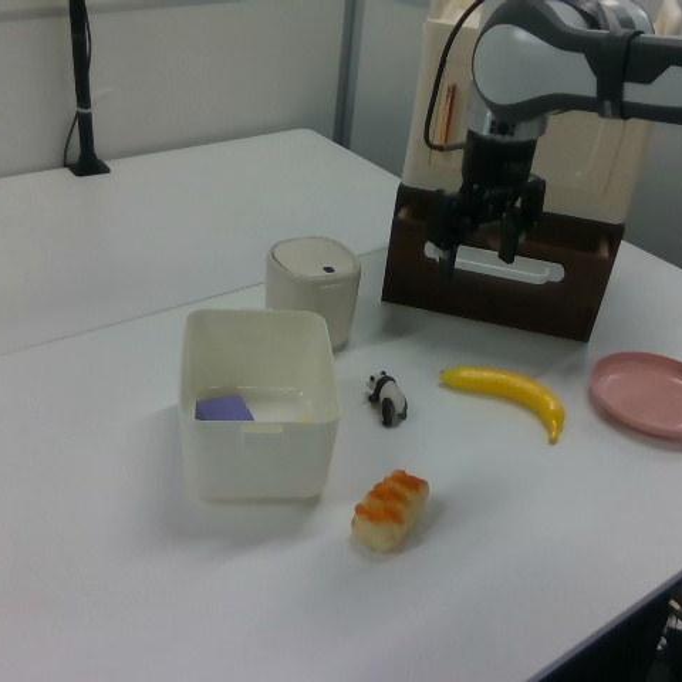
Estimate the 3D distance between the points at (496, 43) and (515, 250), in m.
0.328
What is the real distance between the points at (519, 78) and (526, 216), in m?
0.303
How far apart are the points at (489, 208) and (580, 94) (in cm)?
25.1
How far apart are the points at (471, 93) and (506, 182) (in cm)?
10.0
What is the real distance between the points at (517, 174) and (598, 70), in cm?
23.5
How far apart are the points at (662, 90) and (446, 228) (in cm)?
31.7
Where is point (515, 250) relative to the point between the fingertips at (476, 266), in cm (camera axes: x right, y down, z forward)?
4.6, -1.9, 0.3
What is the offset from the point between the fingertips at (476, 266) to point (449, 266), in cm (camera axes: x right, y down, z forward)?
-3.7, 0.3, -3.5
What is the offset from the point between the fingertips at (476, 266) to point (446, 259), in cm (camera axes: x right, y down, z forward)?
-4.1, -0.4, -4.3
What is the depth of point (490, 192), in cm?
95.0
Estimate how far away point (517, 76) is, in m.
0.732
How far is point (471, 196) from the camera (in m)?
0.940
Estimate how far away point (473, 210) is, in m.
0.952
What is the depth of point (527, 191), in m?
0.989
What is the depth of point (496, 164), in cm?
91.0
